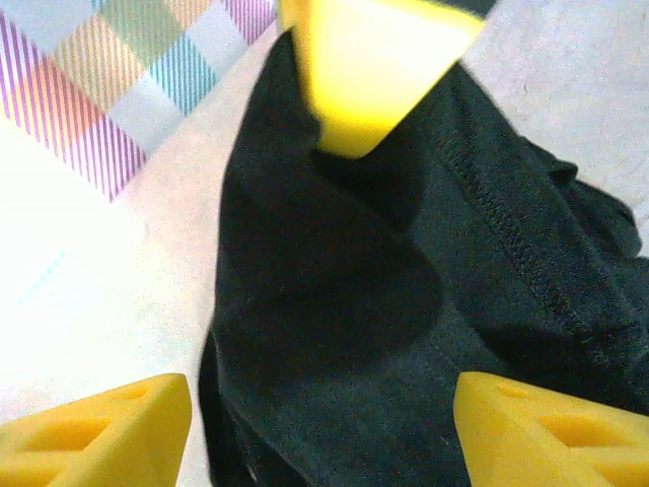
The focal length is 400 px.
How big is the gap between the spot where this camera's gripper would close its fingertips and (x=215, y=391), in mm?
210

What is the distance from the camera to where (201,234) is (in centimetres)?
42.3

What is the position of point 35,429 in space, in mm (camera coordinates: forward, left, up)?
(66, 48, -31)

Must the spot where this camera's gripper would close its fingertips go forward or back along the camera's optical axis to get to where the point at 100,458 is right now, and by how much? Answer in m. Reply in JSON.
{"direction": "back", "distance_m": 0.034}

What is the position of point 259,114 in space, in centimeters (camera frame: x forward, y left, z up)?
(8.9, 1.3, 2.9)

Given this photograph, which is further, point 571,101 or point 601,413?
point 571,101

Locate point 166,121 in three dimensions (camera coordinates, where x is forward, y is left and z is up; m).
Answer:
(0.597, 0.229, 0.186)

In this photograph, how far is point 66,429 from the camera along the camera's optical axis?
7.0 cm

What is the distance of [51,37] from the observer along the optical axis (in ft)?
1.535

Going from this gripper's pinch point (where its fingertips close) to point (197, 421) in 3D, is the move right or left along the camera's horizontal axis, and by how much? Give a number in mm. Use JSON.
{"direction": "left", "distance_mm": 92}

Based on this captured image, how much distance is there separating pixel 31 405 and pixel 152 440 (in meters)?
0.410

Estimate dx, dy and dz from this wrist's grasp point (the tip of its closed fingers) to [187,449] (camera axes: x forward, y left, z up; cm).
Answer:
(19.4, 9.6, -11.4)

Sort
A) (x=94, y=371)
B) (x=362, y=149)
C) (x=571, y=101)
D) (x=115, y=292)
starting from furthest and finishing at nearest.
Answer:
(x=115, y=292) → (x=94, y=371) → (x=571, y=101) → (x=362, y=149)

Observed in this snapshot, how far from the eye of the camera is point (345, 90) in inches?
3.37

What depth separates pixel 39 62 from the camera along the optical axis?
18.28 inches

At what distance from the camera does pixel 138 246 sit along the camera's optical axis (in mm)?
459

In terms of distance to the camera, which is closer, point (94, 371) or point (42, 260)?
point (94, 371)

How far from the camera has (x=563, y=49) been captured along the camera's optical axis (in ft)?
1.174

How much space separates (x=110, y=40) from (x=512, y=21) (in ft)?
1.599

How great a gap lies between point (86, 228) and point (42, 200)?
6.2 cm

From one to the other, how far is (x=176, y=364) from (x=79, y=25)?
438 millimetres

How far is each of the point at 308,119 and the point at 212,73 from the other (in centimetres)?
62.5

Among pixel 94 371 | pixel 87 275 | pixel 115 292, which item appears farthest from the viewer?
pixel 87 275

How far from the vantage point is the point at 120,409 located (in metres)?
0.073

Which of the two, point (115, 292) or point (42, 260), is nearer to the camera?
point (115, 292)

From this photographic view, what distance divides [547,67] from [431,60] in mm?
352

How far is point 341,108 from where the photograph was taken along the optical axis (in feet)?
0.293
